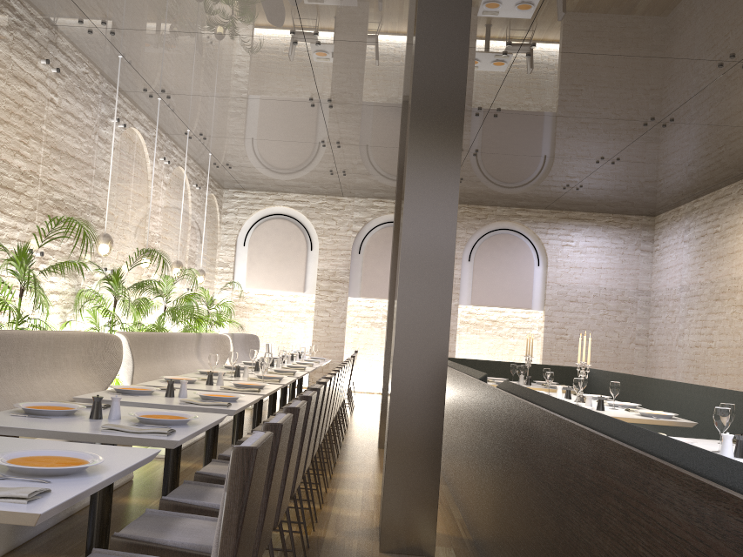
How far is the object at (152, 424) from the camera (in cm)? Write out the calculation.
Opposite edges: (134, 423), (170, 427)
True span ≈ 15.7 cm
Span in the image = √((170 − 134)² + (427 − 423)²) = 36 px
Focal length ≈ 770 px
Distance from the camera = focal length × true span ÷ span in the image = 770 × 15.7 ÷ 36 = 335.8 cm
